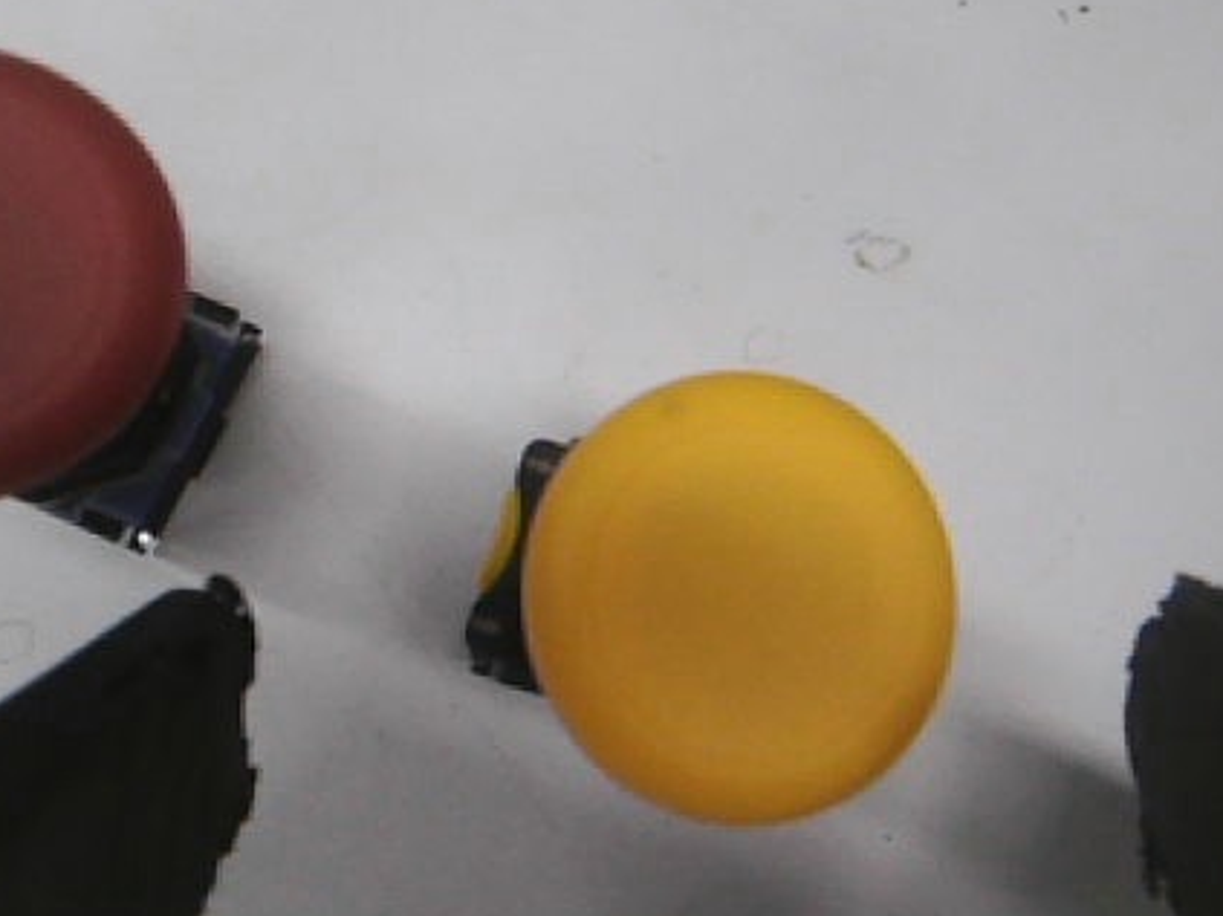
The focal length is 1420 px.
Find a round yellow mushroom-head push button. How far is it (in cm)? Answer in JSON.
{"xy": [738, 599], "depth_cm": 12.3}
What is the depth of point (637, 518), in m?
0.12
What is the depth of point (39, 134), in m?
0.12
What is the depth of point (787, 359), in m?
0.21
